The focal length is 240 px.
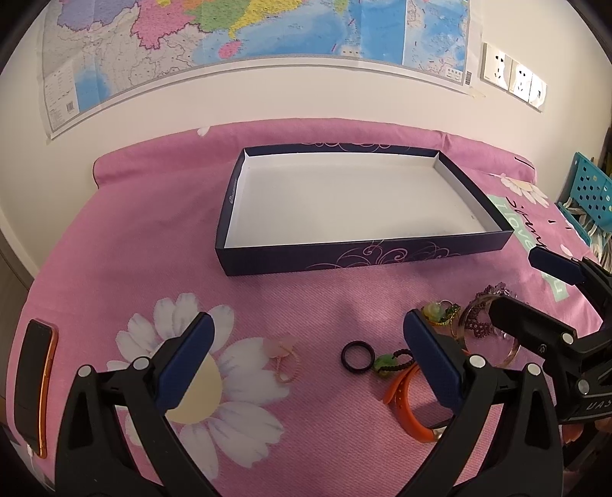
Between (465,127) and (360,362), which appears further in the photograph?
(465,127)

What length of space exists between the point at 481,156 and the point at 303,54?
0.406m

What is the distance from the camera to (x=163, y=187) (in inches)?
11.21

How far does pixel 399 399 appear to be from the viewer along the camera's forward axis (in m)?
0.114

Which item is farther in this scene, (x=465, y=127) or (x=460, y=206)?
(x=465, y=127)

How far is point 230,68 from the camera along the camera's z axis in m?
0.277

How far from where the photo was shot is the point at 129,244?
20.5cm

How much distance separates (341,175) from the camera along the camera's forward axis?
289 millimetres

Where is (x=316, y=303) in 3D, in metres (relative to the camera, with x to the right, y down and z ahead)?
(0.006, 0.041, 0.168)

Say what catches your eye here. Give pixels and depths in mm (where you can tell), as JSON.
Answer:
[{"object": "pink ring", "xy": [283, 357]}, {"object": "map", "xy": [249, 41]}, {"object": "black ring", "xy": [358, 356]}, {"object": "orange case", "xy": [32, 382]}, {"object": "green bead cord", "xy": [386, 361]}, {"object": "shallow dark-blue box", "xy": [367, 259], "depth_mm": 184}]

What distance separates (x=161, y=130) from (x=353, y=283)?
16.43 inches

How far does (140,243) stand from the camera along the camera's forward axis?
8.09 inches

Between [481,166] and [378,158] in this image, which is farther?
[481,166]

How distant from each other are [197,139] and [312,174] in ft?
0.702

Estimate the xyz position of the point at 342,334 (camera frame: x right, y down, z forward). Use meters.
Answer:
(0.023, 0.060, 0.150)

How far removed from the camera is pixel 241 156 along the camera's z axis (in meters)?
0.275

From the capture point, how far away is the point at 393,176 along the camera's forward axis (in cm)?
29.5

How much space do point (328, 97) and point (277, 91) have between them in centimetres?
8.4
